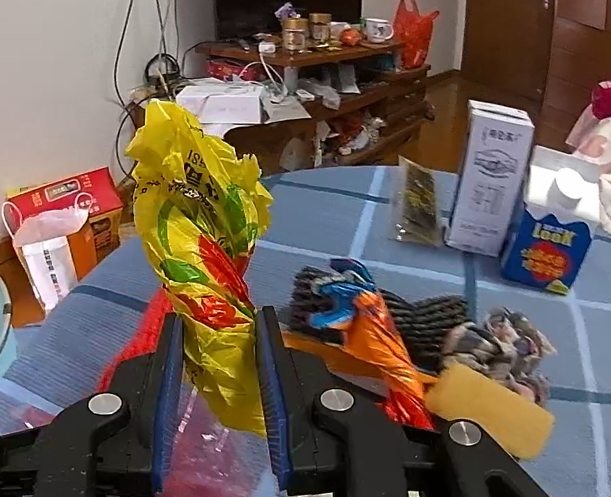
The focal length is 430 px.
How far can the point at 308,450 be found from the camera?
70 millimetres

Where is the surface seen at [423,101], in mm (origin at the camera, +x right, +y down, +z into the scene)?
(678, -782, 2204)

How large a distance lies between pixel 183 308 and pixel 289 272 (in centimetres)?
22.5

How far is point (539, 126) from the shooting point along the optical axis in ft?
9.158

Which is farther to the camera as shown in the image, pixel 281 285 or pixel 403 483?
pixel 281 285

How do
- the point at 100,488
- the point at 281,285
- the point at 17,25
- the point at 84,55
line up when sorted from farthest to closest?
the point at 84,55, the point at 17,25, the point at 281,285, the point at 100,488

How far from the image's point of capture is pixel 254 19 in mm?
1450

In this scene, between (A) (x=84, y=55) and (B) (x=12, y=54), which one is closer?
(B) (x=12, y=54)

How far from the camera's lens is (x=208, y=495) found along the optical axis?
179 millimetres

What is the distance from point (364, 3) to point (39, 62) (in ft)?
6.273

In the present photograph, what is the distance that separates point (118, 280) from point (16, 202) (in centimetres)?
103.3

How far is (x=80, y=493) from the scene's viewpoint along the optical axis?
49 mm

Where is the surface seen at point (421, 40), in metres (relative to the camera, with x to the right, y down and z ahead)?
(0.595, -0.960, 1.817)

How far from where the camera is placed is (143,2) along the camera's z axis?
1231 millimetres

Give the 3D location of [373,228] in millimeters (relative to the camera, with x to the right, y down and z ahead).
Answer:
(65, -18, 403)

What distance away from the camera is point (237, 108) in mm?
1114

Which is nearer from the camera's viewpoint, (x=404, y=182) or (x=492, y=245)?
(x=492, y=245)

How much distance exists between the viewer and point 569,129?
2.768m

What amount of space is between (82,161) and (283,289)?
1293 millimetres

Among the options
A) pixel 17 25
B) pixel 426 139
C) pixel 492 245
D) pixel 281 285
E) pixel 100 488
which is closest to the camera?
pixel 100 488

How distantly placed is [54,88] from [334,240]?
1.214 metres

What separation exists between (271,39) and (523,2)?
289.3 cm

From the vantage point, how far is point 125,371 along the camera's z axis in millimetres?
85
